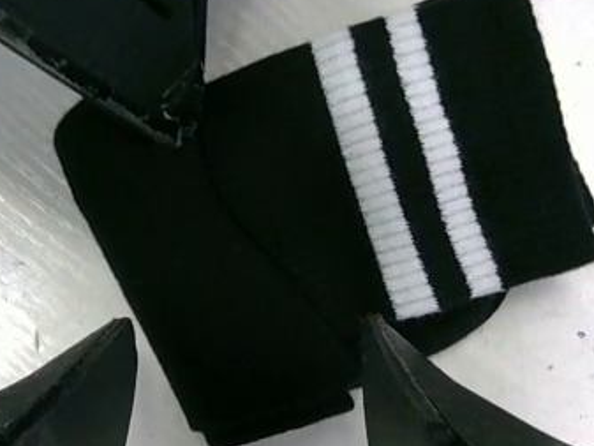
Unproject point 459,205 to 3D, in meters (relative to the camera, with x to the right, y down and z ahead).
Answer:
(0.040, -0.004, 0.173)

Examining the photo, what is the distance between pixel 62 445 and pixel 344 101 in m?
0.109

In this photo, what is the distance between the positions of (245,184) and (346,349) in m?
0.049

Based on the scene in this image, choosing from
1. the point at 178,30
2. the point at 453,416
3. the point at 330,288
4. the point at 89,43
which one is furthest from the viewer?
the point at 330,288

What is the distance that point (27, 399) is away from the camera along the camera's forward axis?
0.097 m

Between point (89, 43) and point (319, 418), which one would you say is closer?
point (89, 43)

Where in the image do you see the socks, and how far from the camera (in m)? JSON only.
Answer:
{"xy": [362, 185], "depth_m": 0.174}

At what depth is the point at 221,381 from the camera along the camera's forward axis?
17.3 cm

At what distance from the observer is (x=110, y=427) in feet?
0.409

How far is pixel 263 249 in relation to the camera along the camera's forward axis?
0.173 metres

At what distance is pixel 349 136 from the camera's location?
0.174 meters

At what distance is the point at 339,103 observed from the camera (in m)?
0.174

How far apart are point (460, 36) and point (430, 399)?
0.351 feet

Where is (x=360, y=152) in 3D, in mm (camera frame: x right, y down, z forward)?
(16, -17, 173)

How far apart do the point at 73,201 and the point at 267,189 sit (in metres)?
0.051

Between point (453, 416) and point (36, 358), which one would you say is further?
point (36, 358)

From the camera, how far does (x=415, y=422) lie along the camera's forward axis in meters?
0.092

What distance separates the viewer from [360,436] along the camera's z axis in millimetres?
188
